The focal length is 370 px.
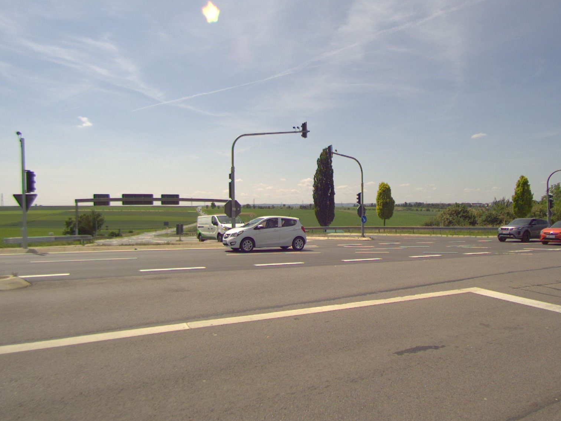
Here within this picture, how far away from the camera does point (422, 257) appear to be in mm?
11891

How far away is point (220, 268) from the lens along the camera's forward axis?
8978 millimetres

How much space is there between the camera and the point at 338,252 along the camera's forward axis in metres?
13.9

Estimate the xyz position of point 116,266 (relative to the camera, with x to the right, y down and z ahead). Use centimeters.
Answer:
(-409, 134, 960)

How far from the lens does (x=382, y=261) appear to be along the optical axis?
10.7m

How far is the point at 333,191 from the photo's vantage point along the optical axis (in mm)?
50513

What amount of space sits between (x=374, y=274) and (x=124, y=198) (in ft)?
201

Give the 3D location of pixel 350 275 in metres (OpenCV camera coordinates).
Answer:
(1.59, 1.40, 8.19)

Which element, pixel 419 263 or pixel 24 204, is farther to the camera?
pixel 24 204

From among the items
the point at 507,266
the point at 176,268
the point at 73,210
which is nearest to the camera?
the point at 176,268

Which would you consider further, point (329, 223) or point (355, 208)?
point (329, 223)

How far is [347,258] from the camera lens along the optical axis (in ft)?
37.8

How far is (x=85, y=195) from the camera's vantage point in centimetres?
5932

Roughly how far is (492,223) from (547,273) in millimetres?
35858

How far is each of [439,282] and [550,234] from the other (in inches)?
745

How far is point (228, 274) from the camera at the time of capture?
8349 millimetres

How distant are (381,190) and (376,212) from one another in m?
2.69

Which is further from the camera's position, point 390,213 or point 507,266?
point 390,213

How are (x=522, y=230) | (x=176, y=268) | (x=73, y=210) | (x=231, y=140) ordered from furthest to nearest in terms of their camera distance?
(x=73, y=210) > (x=522, y=230) > (x=231, y=140) > (x=176, y=268)

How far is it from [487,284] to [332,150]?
64.9 ft

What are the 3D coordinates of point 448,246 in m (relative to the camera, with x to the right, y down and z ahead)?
(7.97, 1.63, 16.77)

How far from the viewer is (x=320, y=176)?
50.0 metres

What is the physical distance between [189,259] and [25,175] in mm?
9013
